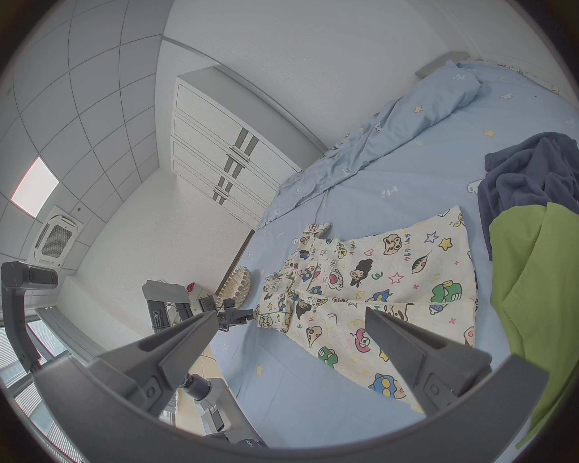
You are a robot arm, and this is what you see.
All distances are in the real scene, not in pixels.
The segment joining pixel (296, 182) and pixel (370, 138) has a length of 60.7 cm.
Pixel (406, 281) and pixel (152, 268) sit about 388.2 cm from each other.
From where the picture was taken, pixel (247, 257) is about 116.8 cm away.
